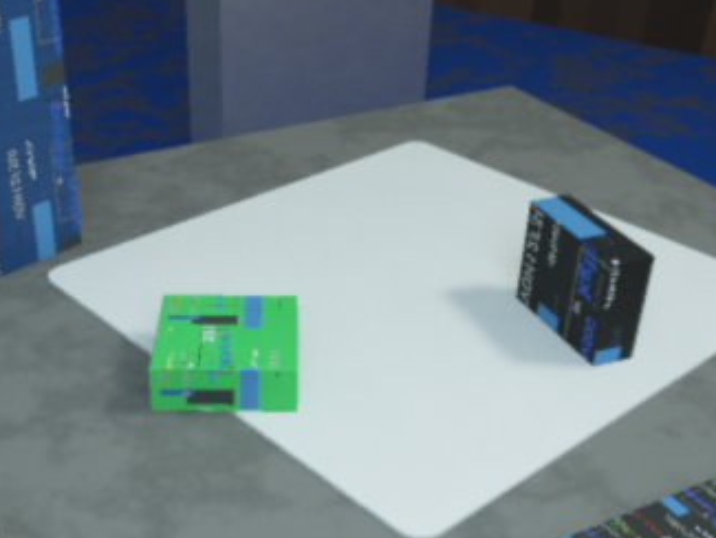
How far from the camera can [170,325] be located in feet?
1.977

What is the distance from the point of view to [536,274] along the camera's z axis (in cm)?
67.8

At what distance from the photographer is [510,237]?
781mm

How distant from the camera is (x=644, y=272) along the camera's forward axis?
618 millimetres

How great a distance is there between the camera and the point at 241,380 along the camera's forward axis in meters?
0.572
